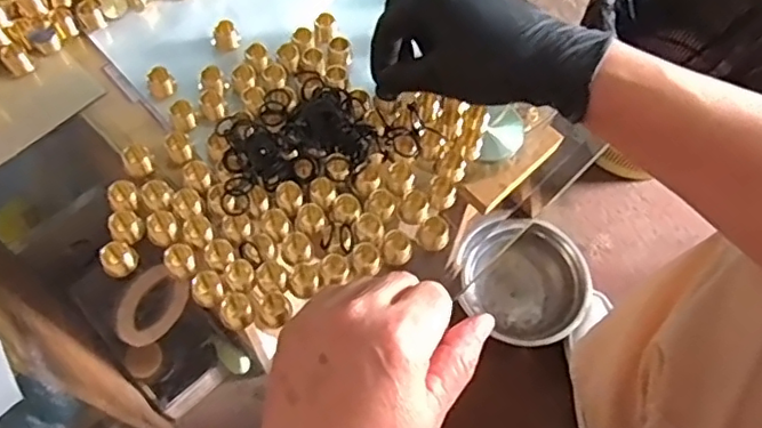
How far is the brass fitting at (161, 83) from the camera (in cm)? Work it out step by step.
Edges: (159, 65), (159, 101)
Real size ≈ 2.6 cm
Size in pixels = 101 - 65 = 36 px
Focal length ≈ 630 px
Depth = focal length · real size / size in pixels = 630 · 2.6 / 36 = 45.5 cm
